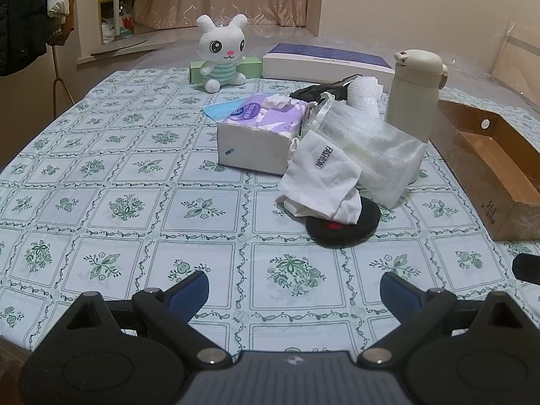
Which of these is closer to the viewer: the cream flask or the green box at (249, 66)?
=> the cream flask
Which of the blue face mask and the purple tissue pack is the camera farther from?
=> the blue face mask
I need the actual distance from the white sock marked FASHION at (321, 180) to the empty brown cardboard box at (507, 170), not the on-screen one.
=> 41.5 cm
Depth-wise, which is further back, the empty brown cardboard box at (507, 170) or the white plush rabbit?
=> the white plush rabbit
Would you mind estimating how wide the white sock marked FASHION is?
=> 8.9 cm
